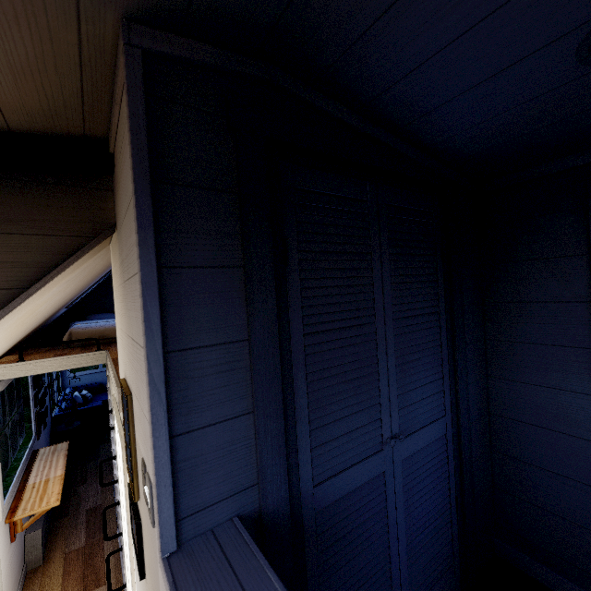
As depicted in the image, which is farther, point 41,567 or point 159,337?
point 41,567

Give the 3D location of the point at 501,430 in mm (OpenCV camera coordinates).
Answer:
(1194, 783, 1710)

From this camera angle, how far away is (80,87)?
91cm

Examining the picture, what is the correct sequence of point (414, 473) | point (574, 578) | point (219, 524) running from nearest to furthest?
point (219, 524)
point (414, 473)
point (574, 578)

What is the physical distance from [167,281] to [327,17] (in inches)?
32.4

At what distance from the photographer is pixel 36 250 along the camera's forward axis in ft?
4.02

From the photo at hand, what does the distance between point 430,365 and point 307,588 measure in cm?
100

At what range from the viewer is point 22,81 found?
850 mm

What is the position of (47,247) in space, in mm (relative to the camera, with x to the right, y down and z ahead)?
(-1046, -201, 1247)

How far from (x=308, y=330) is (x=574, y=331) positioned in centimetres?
136

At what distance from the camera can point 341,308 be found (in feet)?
3.67

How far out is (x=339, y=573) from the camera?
108 centimetres

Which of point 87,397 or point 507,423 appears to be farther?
point 87,397

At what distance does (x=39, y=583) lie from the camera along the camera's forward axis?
3475 millimetres

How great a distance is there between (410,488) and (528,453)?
80 centimetres

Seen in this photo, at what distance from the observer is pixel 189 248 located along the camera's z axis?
0.80 m

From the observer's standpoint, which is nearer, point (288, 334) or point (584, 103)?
point (288, 334)

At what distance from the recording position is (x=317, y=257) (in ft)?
3.48

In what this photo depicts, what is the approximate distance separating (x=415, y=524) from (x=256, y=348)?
1201 millimetres

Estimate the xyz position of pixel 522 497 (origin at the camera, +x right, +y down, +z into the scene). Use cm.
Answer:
(126, 112, 165)

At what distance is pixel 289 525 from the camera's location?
941mm

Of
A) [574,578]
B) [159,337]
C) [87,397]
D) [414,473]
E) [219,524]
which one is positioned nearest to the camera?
[159,337]

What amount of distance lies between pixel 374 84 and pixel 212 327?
97 cm
